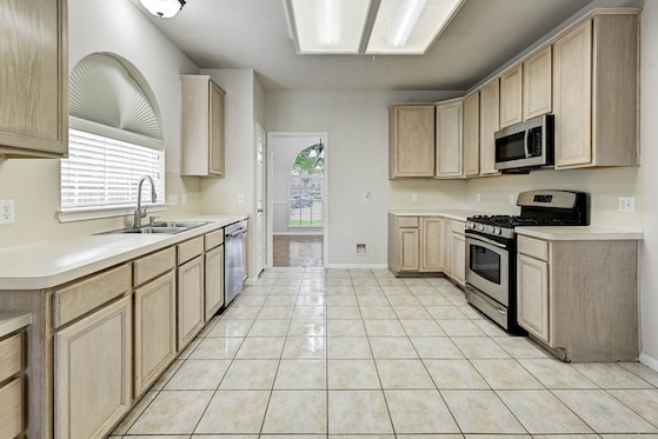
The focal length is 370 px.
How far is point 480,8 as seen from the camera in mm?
2969

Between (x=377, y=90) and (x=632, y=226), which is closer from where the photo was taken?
(x=632, y=226)

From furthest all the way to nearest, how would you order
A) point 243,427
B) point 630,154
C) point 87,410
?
point 630,154 → point 243,427 → point 87,410

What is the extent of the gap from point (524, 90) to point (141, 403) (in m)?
3.79

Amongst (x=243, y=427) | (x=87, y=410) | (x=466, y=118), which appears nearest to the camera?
(x=87, y=410)

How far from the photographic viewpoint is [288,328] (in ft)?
10.5

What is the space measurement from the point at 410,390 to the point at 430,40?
2.99 meters

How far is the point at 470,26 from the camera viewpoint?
330 centimetres

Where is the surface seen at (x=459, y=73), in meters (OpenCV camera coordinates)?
(1.68, -1.88, 4.68)

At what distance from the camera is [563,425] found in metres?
1.82

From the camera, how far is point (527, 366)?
2459 mm

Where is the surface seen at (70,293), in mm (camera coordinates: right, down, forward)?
(-972, 278, 1462)

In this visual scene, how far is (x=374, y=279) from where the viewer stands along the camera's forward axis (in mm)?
4999

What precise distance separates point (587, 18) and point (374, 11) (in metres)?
1.48

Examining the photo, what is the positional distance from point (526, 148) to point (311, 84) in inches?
122

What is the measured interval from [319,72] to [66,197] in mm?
3198

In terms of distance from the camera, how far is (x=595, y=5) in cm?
282

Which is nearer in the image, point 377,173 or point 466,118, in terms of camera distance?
point 466,118

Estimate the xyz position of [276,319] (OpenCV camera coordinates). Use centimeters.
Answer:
(-48, 91, 345)

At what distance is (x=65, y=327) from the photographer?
1445 millimetres

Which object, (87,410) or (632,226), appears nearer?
(87,410)

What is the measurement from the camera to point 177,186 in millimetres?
4043

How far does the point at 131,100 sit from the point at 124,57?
34 cm
